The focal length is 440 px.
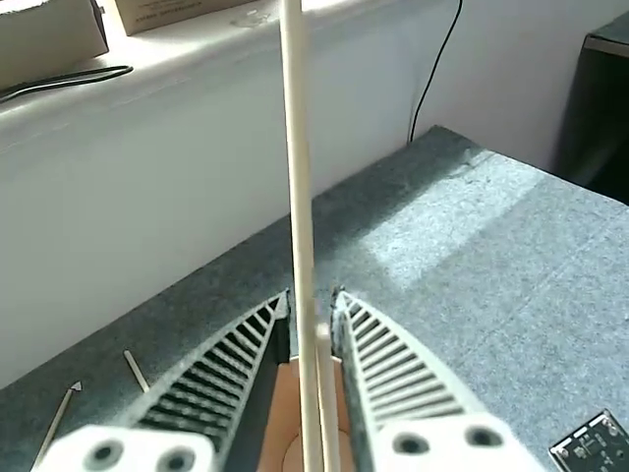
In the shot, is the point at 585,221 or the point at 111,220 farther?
the point at 585,221

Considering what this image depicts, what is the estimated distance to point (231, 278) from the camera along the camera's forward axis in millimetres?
548

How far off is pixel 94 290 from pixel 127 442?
453mm

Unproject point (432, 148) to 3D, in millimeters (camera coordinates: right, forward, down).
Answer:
(191, 712, -140)

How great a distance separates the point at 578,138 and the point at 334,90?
1.114m

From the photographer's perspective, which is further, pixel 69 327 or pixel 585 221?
pixel 585 221

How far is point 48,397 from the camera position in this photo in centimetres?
45.0

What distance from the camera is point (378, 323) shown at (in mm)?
114

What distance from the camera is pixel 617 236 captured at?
542 millimetres

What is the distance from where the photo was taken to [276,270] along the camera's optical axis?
0.551 m

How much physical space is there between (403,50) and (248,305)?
40.5 centimetres

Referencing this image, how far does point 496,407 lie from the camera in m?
0.402

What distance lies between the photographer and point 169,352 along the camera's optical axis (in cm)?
47.7

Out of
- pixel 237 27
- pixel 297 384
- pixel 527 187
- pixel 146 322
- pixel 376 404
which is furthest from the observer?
pixel 527 187

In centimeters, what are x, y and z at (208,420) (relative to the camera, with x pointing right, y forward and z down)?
(-2.0, 8.6, 3.5)

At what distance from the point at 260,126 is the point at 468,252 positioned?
11.50 inches

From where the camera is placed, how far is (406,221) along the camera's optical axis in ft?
1.951

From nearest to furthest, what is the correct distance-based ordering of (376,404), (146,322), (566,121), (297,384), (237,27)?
(376,404) < (297,384) < (237,27) < (146,322) < (566,121)

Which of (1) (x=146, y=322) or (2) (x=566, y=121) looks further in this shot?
(2) (x=566, y=121)

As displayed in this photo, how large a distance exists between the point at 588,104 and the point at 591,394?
3.703ft

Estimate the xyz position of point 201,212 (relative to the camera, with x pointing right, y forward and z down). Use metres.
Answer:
(-0.132, 0.522, -0.028)

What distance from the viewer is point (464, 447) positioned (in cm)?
7.4

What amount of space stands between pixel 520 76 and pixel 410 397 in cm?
96.3
